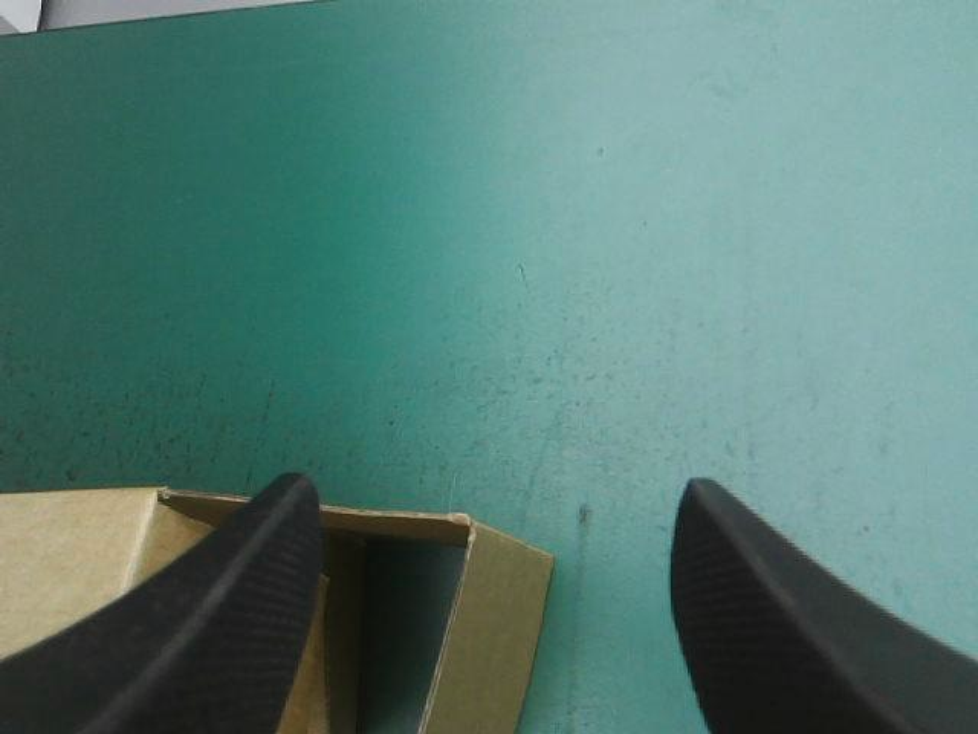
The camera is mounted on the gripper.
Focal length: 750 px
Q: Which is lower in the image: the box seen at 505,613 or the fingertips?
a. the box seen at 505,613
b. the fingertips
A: a
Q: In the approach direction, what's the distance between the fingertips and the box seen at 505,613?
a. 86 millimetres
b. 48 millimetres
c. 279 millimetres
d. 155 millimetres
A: d
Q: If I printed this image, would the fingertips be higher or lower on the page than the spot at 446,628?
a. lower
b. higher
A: b
